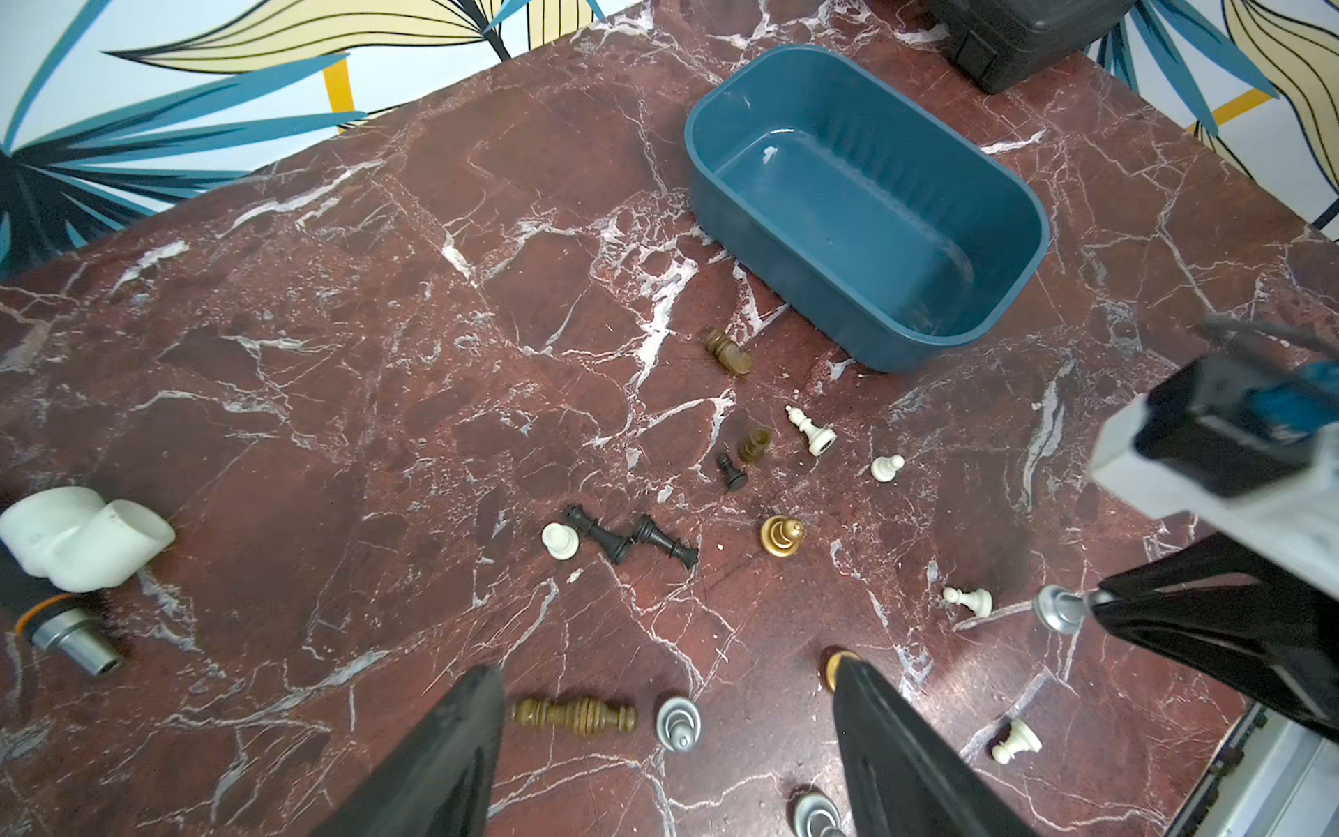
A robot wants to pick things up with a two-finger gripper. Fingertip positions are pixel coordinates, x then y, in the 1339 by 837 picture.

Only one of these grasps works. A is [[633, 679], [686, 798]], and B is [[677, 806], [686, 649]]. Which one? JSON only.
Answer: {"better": "B", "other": "slips"}

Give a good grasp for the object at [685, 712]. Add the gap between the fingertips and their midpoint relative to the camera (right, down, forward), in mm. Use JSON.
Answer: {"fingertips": [[654, 665], [706, 784]], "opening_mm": 62, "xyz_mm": [6, 162, 263]}

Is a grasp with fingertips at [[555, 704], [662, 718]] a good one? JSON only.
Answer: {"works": false, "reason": "finger_hits_object"}

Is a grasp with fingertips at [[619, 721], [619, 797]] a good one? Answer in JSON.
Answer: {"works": false, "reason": "finger_hits_object"}

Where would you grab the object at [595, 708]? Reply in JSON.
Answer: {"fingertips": [[570, 752], [582, 673]]}

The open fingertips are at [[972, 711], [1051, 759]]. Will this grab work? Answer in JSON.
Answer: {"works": true}

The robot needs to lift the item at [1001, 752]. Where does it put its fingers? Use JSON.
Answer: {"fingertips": [[964, 709], [1059, 771]]}

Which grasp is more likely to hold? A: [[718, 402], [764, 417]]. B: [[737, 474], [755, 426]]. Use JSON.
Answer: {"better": "B", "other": "misses"}

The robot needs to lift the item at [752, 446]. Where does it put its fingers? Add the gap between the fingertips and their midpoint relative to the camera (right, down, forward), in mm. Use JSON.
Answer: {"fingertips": [[731, 436], [771, 469]], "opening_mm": 34, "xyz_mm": [56, 23, 316]}

